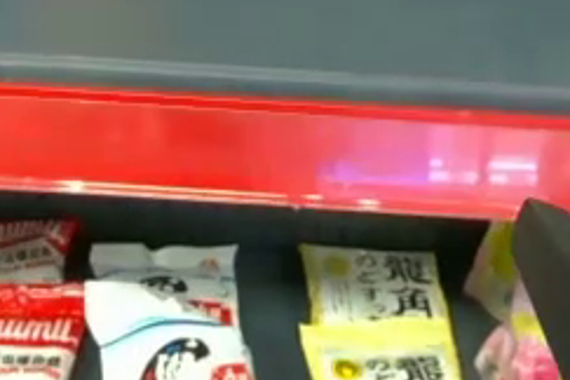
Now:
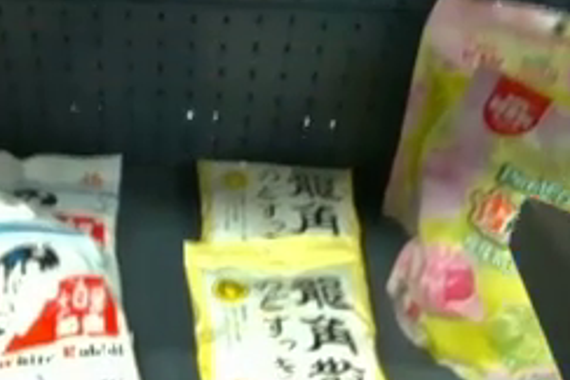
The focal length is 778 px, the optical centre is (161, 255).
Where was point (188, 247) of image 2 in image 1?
[303, 328]
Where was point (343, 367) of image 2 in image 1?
out of view
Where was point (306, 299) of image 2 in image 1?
[411, 377]
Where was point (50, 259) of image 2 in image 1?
[202, 350]
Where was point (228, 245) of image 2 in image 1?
[338, 326]
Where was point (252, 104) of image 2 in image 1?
hidden
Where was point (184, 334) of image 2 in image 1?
out of view
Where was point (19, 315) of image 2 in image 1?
out of view
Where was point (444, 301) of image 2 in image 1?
out of view
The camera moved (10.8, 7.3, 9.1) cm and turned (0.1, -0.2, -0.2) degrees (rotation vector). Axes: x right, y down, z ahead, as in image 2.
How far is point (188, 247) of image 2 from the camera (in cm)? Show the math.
Same point in image 1: (303, 328)
Lens distortion: small
With the camera's turn undone = (303, 328) rotated by (-0.1, 0.2, 0.2) degrees = (306, 330)
Disparity in x = 306 − 188 = 118 px
Pixels from centre = 306 − 161 = 145 px
Depth = (focal length × move right − pixels from centre × move ahead) / disparity = (778 × 10.8 − 145 × 9.1) / 118 = (8402.4 − 1319.5) / 118 = 7082.9 / 118 = 60.0 cm
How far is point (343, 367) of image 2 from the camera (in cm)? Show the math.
Same point in image 1: out of view, so can't triangulate
Estimated depth ≈ 52.5 cm
